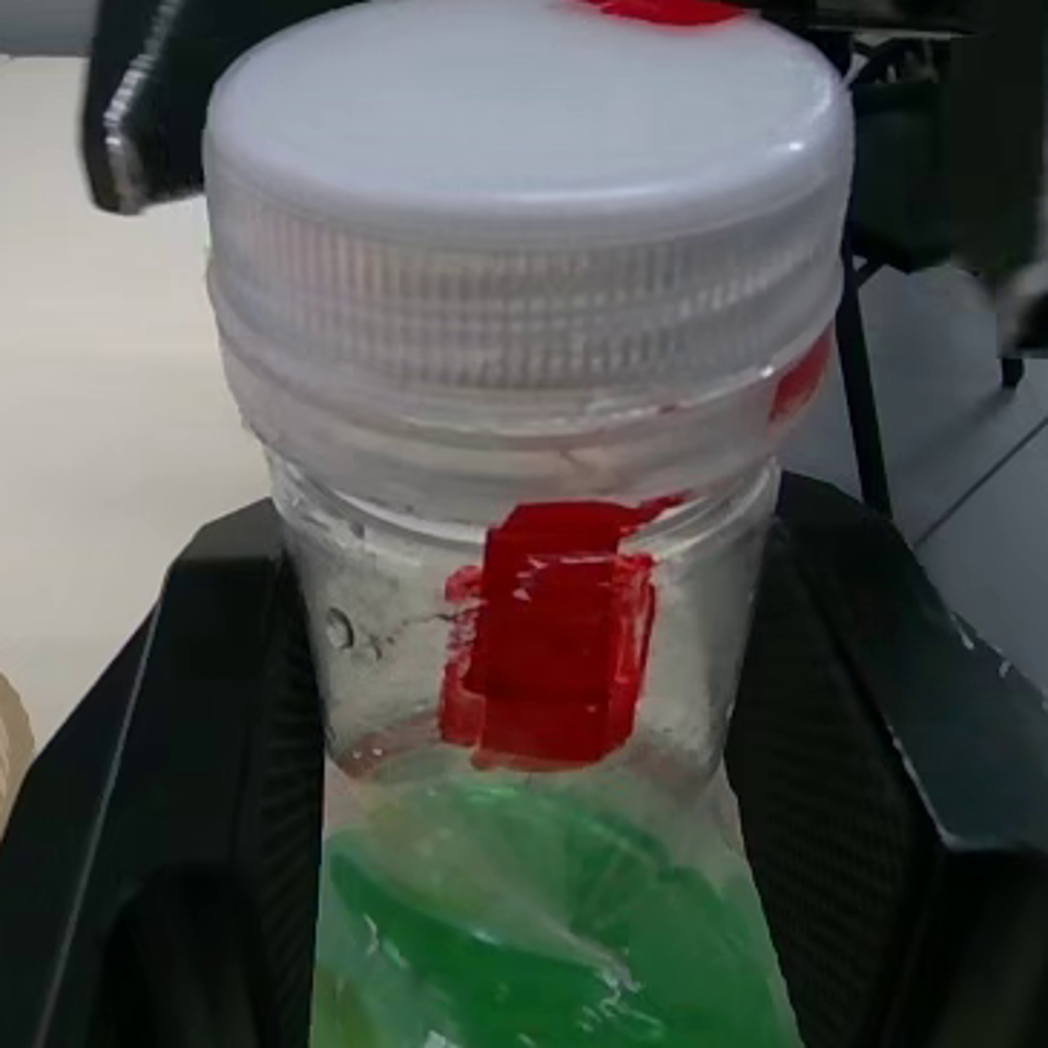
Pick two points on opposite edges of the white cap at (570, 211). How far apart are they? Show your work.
Real size ≈ 3.3 cm
Edge pixels: (214, 228), (845, 199)
Size in the image = sqrt((845 - 214)^2 + (228 - 199)^2) = 632 px
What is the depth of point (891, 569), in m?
0.069
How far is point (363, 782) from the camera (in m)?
0.079
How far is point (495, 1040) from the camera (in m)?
0.097
